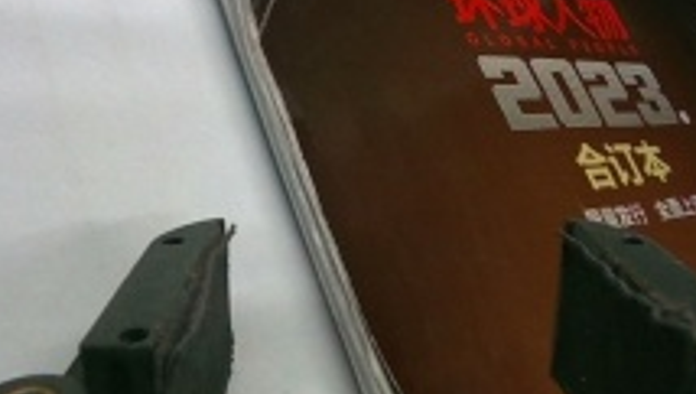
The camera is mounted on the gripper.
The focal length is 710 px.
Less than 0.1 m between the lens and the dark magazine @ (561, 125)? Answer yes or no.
No.
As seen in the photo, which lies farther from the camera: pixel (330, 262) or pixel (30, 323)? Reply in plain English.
Ranking pixel (330, 262) and pixel (30, 323) by depth, the farther comes out as pixel (330, 262).
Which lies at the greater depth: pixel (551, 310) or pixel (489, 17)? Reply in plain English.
Checking pixel (551, 310) against pixel (489, 17), the farther from the camera turns out to be pixel (489, 17).
